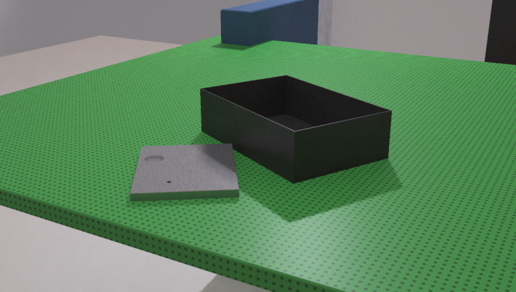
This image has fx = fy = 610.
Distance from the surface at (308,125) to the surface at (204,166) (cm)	30.2
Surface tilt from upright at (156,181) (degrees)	90
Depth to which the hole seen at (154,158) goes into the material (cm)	0.3
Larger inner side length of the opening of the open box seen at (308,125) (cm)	29.3
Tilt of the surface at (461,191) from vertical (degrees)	90
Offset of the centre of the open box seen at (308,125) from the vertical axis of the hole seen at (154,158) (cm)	24.9
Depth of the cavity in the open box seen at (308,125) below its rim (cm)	8.2
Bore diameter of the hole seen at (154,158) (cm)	3.2
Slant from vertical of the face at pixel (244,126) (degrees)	0
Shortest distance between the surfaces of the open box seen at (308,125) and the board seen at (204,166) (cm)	0.4
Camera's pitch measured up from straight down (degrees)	70
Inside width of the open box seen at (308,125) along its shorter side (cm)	19.3
